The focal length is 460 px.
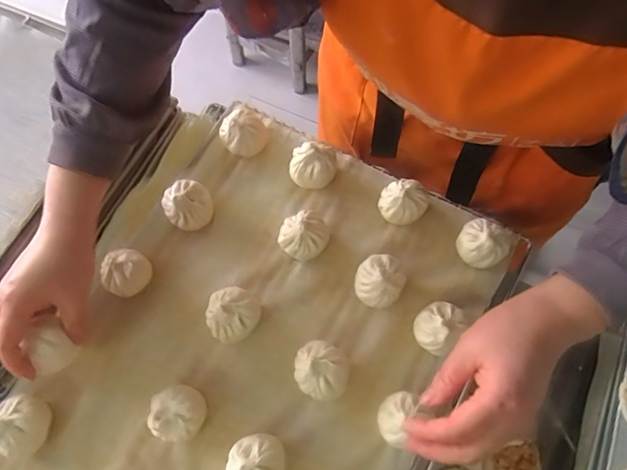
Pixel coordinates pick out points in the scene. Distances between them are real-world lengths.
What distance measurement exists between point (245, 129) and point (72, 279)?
243mm

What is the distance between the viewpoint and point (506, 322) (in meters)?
0.35

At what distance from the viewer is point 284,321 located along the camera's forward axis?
1.619 feet

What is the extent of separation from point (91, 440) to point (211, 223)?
0.25 metres

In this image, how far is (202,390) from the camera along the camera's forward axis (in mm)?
473

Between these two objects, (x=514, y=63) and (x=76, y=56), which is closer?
(x=514, y=63)

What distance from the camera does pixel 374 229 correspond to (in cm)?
52.9

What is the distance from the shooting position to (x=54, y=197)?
0.39 metres

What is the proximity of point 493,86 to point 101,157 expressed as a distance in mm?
316

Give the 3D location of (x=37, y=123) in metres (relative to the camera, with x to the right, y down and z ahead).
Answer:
(-0.319, -0.128, 0.529)

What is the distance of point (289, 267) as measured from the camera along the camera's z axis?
1.692 feet

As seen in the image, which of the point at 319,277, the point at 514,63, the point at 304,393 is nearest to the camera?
the point at 514,63

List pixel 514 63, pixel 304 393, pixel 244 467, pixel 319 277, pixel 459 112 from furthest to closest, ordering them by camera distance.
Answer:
pixel 319 277
pixel 304 393
pixel 244 467
pixel 459 112
pixel 514 63

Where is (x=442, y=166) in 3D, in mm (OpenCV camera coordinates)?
(161, -86, 586)

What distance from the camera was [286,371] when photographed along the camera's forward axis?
47.7cm

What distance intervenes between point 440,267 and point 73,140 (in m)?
0.38

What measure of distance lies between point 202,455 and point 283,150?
0.35m

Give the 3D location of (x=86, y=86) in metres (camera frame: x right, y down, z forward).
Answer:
(-0.187, -0.123, 0.380)

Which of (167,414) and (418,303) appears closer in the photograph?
(167,414)

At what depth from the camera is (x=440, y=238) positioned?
52.0cm

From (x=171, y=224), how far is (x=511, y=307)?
369 millimetres

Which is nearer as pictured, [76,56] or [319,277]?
[76,56]

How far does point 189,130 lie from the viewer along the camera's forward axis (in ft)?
1.96
